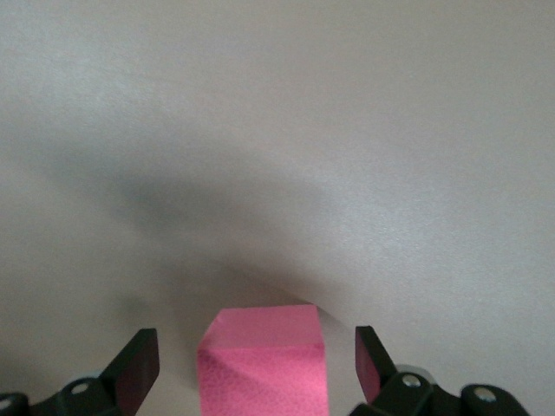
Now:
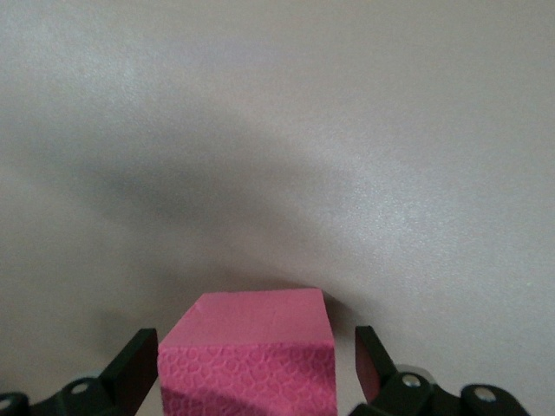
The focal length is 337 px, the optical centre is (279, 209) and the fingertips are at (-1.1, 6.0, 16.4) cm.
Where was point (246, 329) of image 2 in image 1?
[260, 336]
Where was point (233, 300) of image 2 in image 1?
[247, 314]
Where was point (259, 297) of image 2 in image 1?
[268, 312]
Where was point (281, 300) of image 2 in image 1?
[284, 314]
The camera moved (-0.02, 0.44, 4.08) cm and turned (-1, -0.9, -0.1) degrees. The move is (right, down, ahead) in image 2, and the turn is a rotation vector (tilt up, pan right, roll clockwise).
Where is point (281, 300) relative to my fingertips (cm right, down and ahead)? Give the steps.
Match in image 1: (284, 314)
Lens distortion: small
With the camera's turn undone = (284, 314) rotated by (1, 0.9, 0.1) degrees = (289, 308)
Shift in x = 289 - 281 = 8 px, too small to triangulate
Estimated depth ≈ 15.4 cm
Right of the camera = (x - centre x) · depth / focal length = (281 - 279) · 15.4 / 337 = 0.1 cm
Down from the camera = (y - centre y) · depth / focal length = (300 - 209) · 15.4 / 337 = 4.2 cm
From the fingertips = (right, down, depth) - fingertips = (0.1, 4.2, 15.4) - (-1.1, 6.0, 16.4) = (1.2, -1.8, -1.0) cm
Would closing now pinch that exact spot? no
